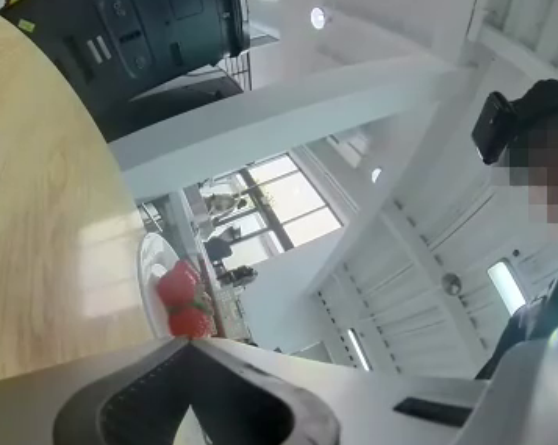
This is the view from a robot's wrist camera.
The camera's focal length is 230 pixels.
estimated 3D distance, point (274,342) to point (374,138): 4.47 meters
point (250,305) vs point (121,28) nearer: point (121,28)
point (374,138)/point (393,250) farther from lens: point (374,138)
